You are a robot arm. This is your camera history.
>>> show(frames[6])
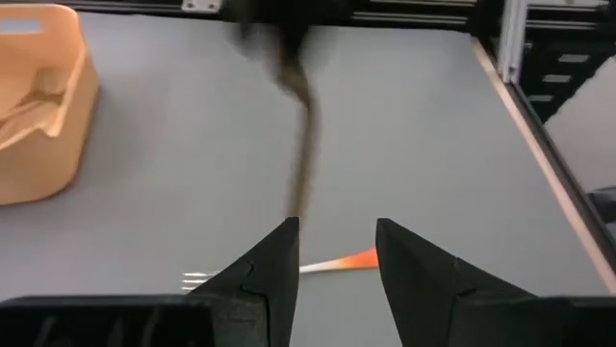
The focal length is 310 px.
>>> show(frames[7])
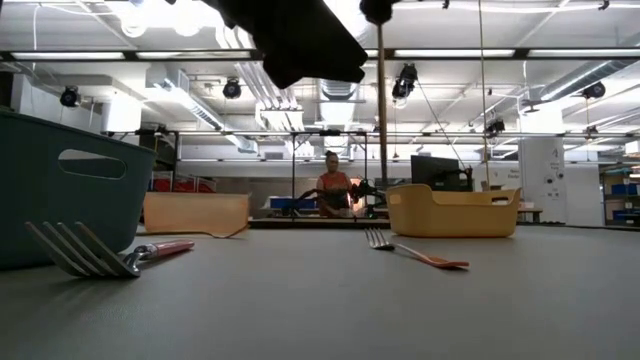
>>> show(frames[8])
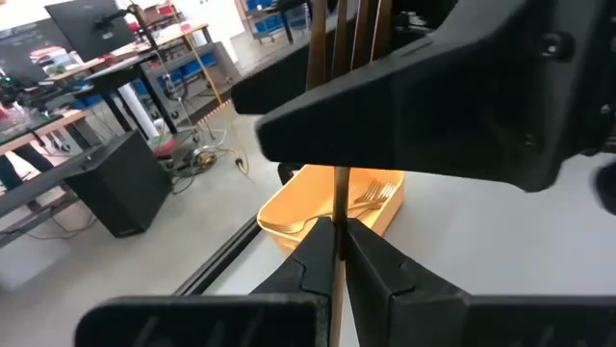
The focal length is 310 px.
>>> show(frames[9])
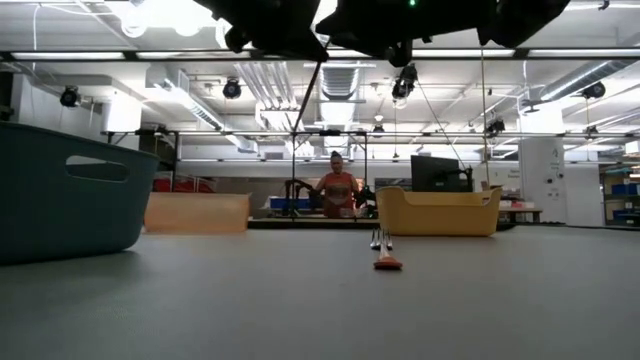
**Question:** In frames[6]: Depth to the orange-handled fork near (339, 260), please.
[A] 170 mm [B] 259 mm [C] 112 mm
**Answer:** [B]

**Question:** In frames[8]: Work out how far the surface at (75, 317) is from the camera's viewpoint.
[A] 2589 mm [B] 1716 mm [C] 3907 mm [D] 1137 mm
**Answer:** [B]

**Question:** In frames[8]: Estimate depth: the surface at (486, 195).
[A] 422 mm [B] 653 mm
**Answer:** [A]

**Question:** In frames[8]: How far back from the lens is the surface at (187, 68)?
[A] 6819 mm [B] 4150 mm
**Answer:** [B]

